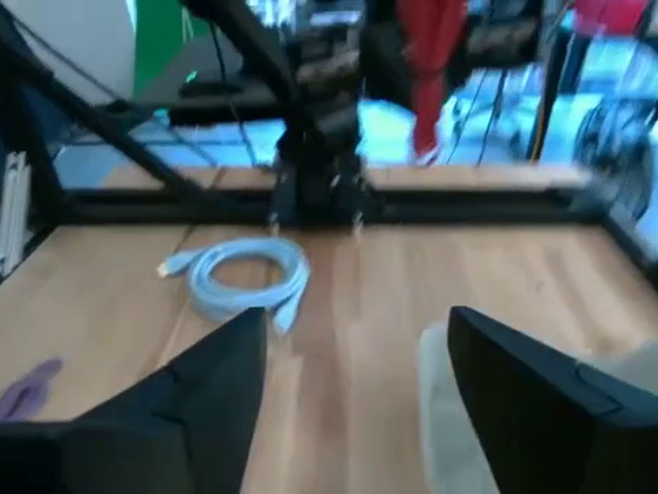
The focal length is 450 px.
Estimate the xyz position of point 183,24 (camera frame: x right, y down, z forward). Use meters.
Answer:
(-0.950, -1.446, 2.854)

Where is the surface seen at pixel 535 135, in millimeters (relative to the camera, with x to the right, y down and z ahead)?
(1118, -606, 2422)

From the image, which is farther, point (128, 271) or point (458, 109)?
point (458, 109)

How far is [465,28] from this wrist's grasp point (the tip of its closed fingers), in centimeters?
28.3

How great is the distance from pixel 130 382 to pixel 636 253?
0.551 metres

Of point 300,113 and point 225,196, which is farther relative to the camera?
point 225,196

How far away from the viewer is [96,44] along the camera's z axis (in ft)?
9.765

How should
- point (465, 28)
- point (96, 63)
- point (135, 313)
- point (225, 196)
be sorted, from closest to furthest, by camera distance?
point (465, 28), point (135, 313), point (225, 196), point (96, 63)

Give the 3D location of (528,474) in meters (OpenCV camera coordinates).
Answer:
(0.033, 0.038, 0.074)

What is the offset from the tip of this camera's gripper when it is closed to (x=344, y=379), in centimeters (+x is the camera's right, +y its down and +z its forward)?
(0.5, 9.7, 27.9)

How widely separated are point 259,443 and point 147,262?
0.285m

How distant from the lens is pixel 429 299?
470mm

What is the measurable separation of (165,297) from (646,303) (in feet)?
1.657

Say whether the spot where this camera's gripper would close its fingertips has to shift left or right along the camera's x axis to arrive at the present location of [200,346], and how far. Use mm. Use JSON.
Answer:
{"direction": "left", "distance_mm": 32}

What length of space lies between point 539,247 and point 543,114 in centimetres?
215.1

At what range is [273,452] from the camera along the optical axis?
0.335 meters

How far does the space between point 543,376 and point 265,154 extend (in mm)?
737

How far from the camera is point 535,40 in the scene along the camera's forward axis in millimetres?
320

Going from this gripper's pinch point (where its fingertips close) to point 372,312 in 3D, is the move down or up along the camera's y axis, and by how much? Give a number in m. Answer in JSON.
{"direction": "down", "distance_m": 0.048}

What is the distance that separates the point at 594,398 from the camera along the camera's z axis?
6.3cm

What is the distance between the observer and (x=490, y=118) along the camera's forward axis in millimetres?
3175

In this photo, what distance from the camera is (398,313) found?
0.454 meters

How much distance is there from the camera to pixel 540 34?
0.318 m

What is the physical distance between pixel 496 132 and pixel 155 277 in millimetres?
2956

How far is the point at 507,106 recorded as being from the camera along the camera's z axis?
10.121 feet

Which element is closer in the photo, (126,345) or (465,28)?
(465,28)

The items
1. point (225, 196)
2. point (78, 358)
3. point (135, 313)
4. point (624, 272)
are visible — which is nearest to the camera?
point (78, 358)
